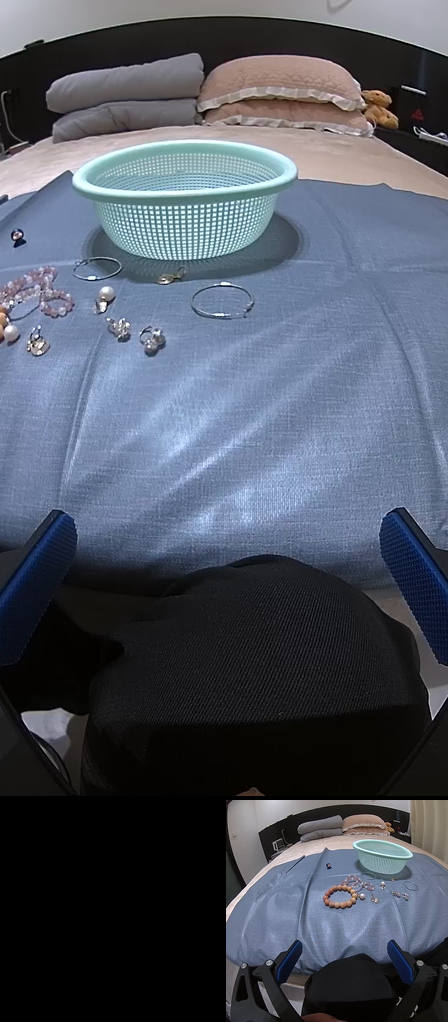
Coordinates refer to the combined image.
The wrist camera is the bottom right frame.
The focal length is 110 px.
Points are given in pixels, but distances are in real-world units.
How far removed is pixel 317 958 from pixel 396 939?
0.14 metres

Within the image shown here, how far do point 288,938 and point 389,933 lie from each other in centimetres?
18.3

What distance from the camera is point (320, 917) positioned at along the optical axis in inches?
7.88

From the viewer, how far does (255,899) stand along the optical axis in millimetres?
284

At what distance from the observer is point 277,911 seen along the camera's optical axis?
22.6 cm

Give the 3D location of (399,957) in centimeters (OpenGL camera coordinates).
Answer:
(5.4, -4.0, -7.3)

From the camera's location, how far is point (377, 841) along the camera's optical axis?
324 millimetres

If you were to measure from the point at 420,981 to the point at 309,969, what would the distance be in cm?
16.5

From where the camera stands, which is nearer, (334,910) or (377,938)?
(377,938)

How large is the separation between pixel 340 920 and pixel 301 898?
113 millimetres

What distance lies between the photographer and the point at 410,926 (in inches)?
6.23

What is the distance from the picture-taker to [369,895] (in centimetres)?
21.7

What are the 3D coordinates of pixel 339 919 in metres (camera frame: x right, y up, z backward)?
(0.004, -0.015, -0.193)

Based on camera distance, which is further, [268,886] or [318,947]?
[268,886]

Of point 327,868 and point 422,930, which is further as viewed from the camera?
point 327,868

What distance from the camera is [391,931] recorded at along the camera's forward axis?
6.39 inches

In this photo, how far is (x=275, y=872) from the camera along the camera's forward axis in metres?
0.43
